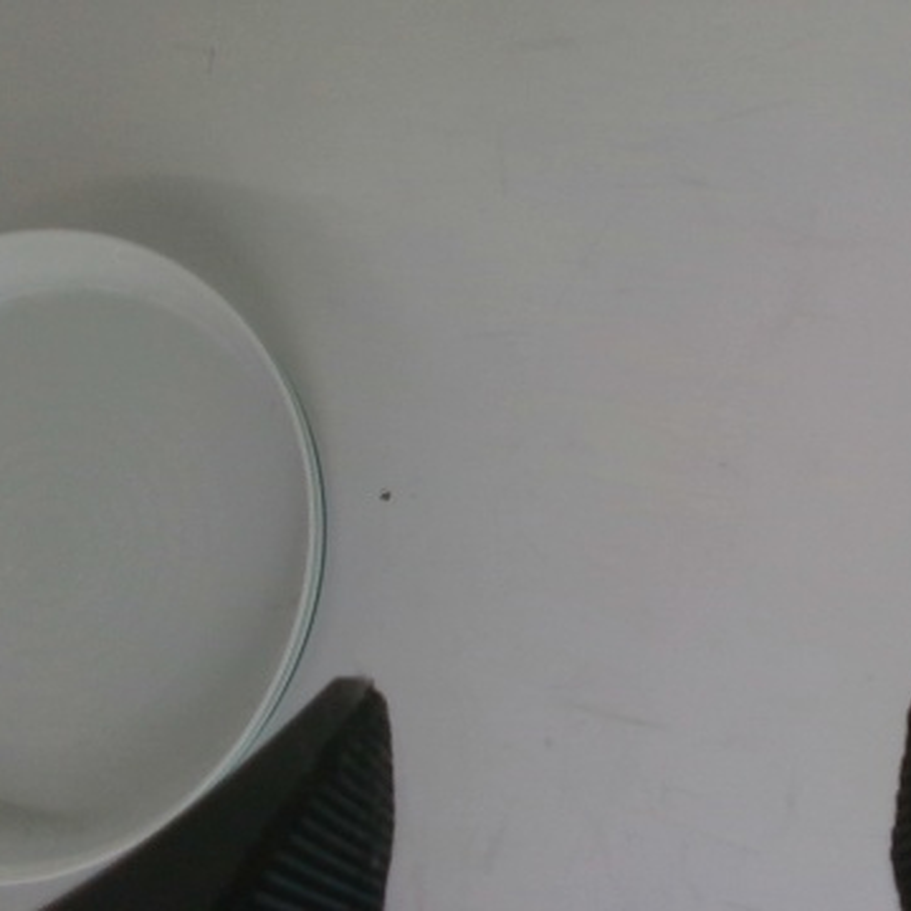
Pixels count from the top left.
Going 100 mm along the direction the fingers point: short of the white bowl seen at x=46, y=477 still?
yes
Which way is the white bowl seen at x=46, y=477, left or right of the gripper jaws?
left
